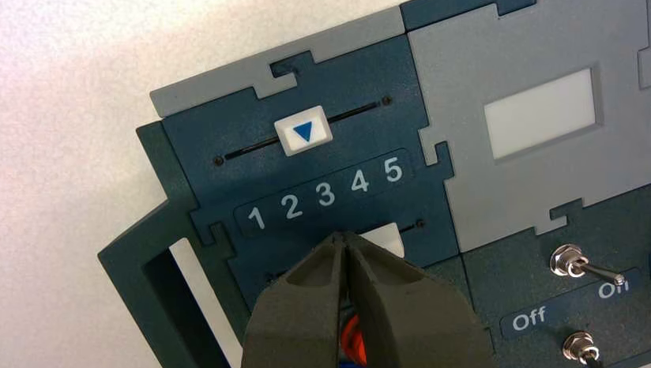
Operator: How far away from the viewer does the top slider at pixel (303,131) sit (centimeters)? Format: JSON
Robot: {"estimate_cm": 12}
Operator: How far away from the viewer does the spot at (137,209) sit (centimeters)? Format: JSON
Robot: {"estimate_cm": 22}
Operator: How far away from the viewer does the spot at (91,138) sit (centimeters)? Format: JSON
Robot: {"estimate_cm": 21}
